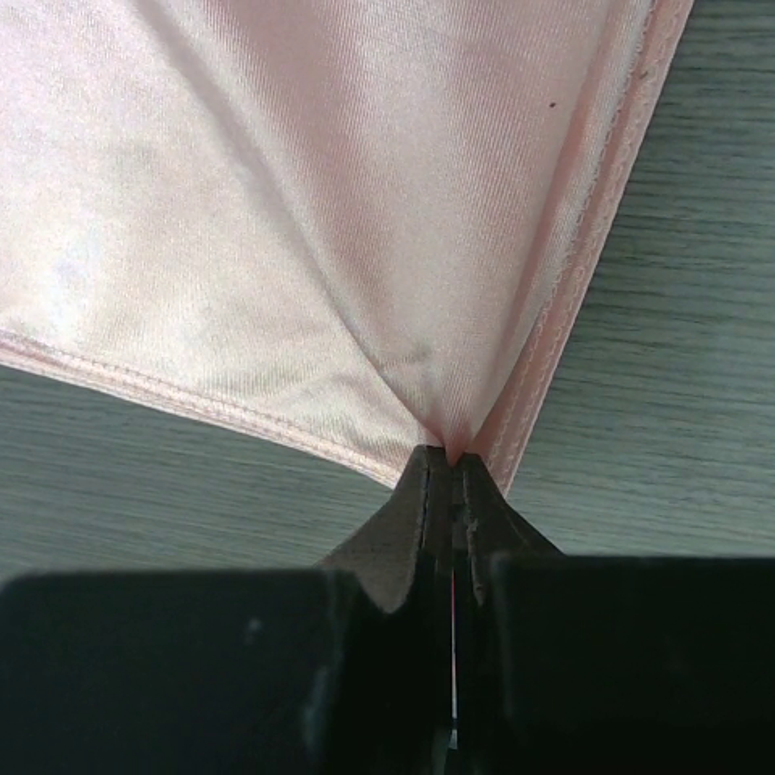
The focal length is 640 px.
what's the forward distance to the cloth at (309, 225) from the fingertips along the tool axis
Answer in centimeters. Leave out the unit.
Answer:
3.6
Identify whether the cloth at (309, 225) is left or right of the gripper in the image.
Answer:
left
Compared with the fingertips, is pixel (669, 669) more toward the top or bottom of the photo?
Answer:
bottom
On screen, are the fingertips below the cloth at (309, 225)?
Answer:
yes
